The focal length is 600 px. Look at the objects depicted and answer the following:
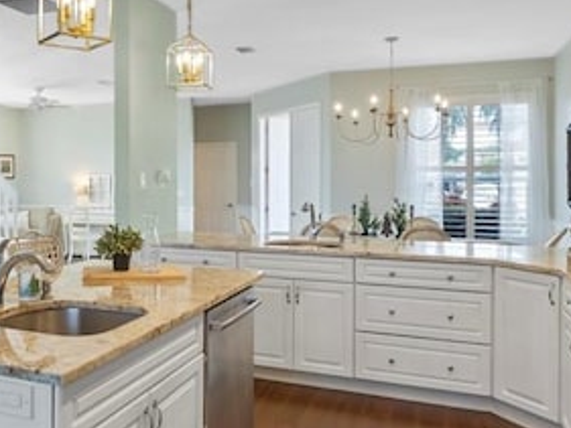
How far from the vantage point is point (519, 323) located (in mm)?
3632

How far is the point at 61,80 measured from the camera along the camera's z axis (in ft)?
24.9

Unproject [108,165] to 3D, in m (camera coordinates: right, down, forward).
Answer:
(-3.08, -0.84, 10.05)

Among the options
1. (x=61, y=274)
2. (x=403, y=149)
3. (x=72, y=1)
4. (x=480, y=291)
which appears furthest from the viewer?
(x=403, y=149)

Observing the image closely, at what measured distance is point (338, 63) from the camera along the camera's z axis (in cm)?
725

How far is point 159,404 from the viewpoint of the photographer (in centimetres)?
198

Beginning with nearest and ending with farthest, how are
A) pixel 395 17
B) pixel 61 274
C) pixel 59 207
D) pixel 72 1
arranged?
pixel 72 1, pixel 61 274, pixel 395 17, pixel 59 207

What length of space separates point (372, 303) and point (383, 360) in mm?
356

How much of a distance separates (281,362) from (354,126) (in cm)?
436

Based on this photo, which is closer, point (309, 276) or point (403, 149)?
point (309, 276)

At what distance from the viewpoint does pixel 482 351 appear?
381 centimetres

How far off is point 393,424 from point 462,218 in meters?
4.34

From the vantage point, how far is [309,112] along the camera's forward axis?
8.32 metres

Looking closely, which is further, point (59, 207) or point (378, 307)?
point (59, 207)

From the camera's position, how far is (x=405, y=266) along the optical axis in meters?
3.85

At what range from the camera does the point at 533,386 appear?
11.7 feet

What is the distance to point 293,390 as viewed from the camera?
4.05 metres

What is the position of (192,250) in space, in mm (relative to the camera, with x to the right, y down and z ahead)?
(-658, 249, 4102)

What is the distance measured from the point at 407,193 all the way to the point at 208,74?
4611 millimetres

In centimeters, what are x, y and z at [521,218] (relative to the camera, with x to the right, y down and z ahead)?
(256, 2, 739)

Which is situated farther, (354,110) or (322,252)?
(354,110)

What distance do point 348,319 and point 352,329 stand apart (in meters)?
0.07

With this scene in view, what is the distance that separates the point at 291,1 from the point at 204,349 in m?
3.13
